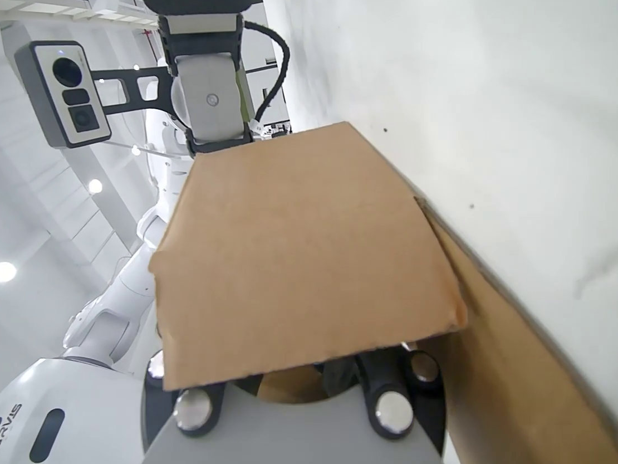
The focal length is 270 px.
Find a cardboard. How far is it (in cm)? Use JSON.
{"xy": [297, 250], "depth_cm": 6.5}
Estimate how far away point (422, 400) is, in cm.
6.2
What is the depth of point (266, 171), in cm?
9.3
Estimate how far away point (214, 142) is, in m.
0.189
